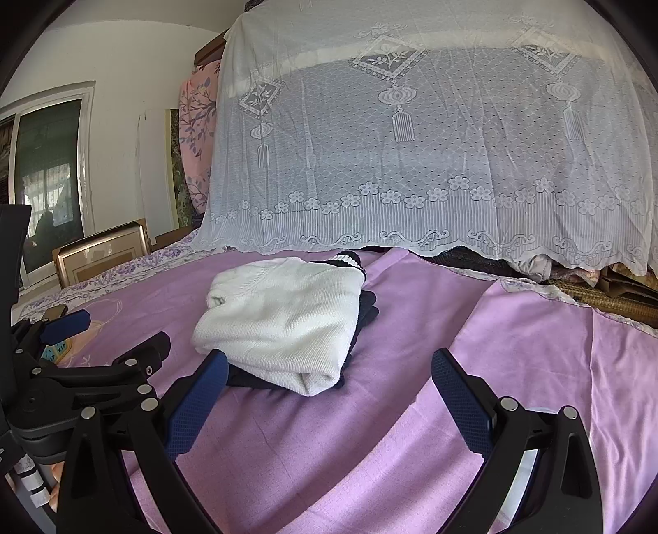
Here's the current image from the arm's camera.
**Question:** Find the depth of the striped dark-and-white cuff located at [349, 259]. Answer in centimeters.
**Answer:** About 40.9 centimeters

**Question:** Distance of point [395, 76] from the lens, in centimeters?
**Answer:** About 48.3 centimeters

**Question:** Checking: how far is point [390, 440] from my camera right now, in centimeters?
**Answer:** About 18.8 centimeters

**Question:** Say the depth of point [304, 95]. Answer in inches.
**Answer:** About 23.9 inches

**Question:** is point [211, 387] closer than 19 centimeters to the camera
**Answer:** Yep

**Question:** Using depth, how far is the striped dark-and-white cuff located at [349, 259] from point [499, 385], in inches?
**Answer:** About 11.6 inches

